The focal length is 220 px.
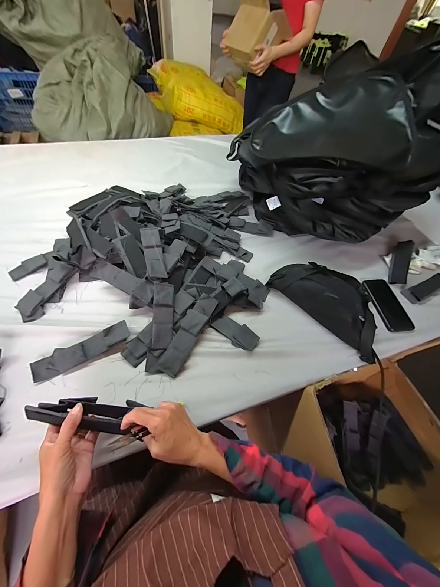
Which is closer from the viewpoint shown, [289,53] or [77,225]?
[77,225]

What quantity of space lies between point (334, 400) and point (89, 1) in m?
2.914

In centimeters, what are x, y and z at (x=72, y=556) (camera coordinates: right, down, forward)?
(-18.8, 33.6, 28.0)

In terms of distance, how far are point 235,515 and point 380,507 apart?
0.772 meters

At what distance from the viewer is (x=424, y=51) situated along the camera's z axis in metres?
0.725

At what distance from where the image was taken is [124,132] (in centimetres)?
154.7

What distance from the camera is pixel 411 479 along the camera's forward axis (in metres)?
0.754

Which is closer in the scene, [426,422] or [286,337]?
[286,337]

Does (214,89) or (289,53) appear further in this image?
(214,89)

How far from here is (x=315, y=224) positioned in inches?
25.22

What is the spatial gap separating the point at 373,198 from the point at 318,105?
13.51 inches

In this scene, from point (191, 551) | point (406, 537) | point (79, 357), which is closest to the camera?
point (191, 551)

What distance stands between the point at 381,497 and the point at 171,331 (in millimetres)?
938

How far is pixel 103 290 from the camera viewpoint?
0.567 meters

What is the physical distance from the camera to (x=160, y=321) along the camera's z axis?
1.621 feet

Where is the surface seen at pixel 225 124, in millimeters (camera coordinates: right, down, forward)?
(45, -1520, 1976)

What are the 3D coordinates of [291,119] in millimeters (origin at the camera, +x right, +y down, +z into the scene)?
(217, -532, 671)

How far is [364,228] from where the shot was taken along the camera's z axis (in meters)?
0.636

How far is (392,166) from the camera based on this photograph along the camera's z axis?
0.564 metres

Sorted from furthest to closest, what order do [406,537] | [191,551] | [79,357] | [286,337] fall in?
[406,537], [286,337], [79,357], [191,551]

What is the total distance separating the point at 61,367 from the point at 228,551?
0.432 metres

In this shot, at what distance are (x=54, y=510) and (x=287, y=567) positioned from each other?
28.9cm

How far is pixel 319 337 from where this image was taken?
0.546 m
